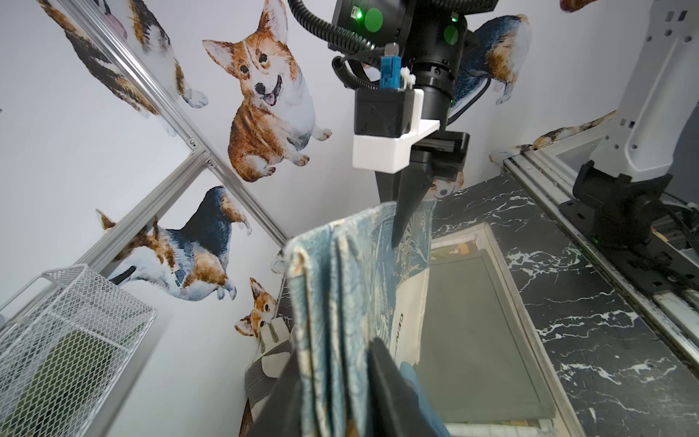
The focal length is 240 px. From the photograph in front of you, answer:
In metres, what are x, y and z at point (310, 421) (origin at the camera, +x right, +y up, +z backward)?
(-0.008, -0.047, -0.059)

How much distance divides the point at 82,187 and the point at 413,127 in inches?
22.48

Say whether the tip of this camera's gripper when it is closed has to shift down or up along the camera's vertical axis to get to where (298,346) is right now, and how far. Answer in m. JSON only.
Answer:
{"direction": "up", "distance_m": 0.017}

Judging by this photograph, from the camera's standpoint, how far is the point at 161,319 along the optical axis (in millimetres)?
469

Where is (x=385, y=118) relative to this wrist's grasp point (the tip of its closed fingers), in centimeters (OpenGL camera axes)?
(2.4, 9.9, -3.9)

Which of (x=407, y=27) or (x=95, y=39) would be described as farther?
(x=95, y=39)

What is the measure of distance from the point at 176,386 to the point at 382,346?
559 millimetres

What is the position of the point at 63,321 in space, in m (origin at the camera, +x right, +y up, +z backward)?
(-0.322, -0.117, -0.281)

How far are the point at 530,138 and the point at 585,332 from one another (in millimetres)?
466

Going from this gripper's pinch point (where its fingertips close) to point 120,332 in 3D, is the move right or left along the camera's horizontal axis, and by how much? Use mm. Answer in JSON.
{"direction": "left", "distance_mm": 284}

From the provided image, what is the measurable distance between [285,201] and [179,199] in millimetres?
287

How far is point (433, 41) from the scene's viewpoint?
201 millimetres

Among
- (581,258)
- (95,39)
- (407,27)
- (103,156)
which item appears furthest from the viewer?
(95,39)

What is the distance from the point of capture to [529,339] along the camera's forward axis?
0.375m

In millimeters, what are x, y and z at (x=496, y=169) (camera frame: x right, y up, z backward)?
(437, 118, -694)

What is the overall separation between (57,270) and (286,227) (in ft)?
1.836

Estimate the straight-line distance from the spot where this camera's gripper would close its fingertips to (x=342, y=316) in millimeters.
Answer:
34

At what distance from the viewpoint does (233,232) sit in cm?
70.0

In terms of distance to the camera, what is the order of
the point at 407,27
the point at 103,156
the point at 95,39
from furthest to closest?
the point at 95,39, the point at 103,156, the point at 407,27

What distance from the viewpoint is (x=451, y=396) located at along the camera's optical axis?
1.166 ft

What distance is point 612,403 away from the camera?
12.03 inches

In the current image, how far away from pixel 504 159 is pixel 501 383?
0.543m

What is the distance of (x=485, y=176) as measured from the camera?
70.9 cm

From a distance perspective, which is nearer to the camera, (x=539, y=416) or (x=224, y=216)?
(x=539, y=416)

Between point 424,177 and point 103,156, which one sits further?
point 103,156

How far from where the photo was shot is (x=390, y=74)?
13.8cm

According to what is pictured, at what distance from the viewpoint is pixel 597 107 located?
59.1 centimetres
